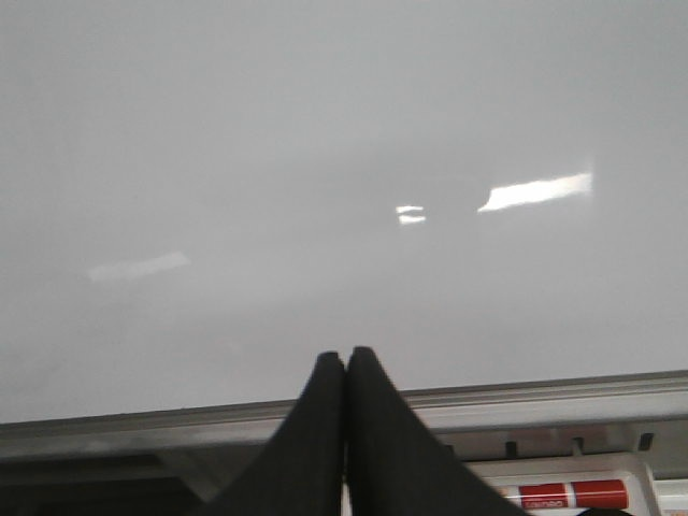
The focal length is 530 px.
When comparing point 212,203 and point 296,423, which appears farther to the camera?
point 212,203

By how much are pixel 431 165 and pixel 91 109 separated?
159mm

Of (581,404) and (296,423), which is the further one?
(581,404)

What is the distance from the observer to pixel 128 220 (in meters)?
0.273

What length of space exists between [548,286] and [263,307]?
0.139 meters

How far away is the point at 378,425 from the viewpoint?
83mm

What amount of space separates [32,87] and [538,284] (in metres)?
0.250

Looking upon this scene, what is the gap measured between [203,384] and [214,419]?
0.018m

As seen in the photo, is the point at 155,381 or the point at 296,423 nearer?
the point at 296,423

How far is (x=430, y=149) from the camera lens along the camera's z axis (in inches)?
9.74

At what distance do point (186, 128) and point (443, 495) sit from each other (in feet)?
0.731

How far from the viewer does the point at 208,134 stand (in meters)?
0.254

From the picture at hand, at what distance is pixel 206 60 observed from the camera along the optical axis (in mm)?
239

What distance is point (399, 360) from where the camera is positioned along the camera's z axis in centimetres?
25.5

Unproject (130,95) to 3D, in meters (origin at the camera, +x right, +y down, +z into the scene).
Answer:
(-0.095, -0.068, 0.243)

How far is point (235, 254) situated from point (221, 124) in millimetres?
69

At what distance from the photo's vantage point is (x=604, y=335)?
9.57 inches

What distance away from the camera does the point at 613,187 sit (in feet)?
0.800

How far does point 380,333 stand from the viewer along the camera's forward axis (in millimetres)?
258

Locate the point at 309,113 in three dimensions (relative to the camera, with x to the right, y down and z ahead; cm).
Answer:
(-1.5, -6.1, 24.6)

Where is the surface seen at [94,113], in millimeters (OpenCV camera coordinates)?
(-114, -61, 246)
